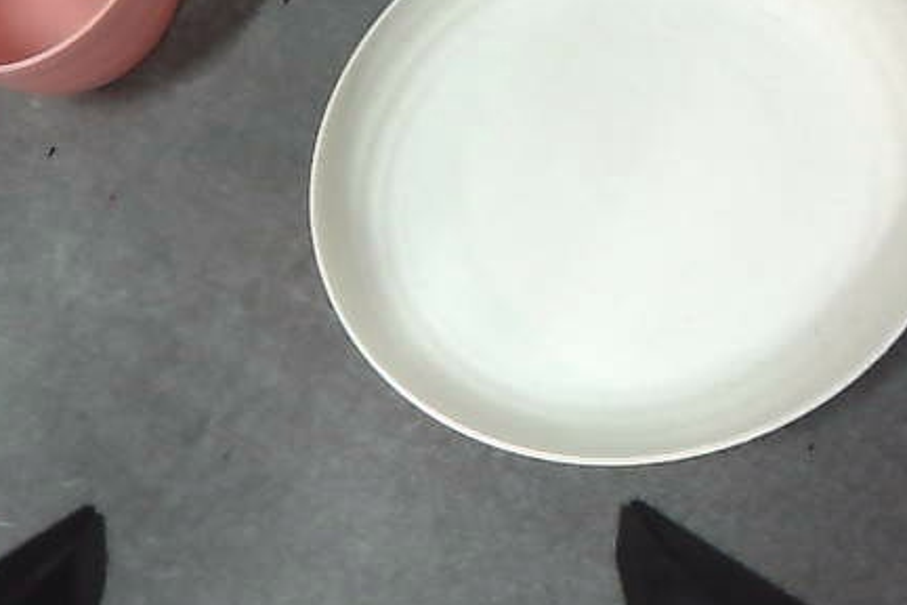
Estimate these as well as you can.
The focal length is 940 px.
**Question:** Suppose a half-photo thumbnail must exclude the part of the bowl @ <57, 11>. Which half, right or left, should it show?
**Answer:** Right

**Question:** Which side, right or left, should the arm veer to avoid clipping the white plate @ <641, 169>?
**Answer:** Left

